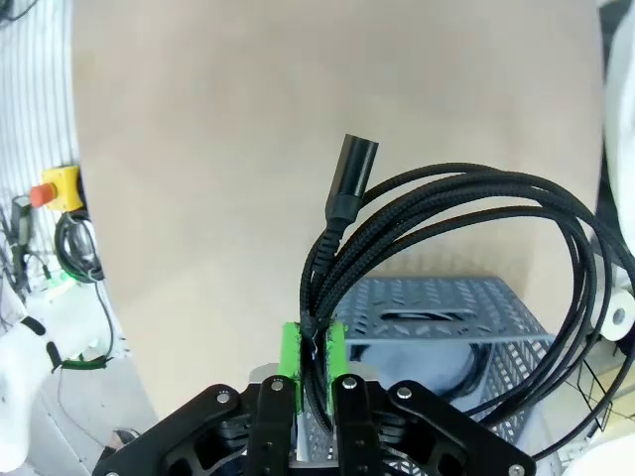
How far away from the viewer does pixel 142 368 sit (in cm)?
48.0

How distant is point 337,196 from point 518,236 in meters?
0.284

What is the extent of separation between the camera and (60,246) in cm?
56.4

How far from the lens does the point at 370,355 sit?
404 millimetres

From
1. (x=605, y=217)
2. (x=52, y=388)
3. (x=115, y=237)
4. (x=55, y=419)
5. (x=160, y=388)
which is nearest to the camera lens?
(x=605, y=217)

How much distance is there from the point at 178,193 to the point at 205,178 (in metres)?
0.040

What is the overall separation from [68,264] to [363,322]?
0.589 meters

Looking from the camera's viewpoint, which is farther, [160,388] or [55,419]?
[55,419]

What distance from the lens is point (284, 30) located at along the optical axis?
0.292 metres

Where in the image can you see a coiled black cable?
(466, 239)

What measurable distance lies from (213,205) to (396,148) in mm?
194

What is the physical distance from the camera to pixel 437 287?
1.104 feet

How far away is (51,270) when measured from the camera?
586mm

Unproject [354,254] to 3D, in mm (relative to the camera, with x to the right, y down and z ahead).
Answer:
(14, 3, 131)

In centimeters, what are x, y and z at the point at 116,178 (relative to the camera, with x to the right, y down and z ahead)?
(-23.7, -7.8, 37.3)

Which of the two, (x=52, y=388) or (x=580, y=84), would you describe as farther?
(x=52, y=388)

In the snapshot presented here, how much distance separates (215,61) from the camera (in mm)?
311

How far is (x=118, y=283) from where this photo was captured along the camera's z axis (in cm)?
42.7
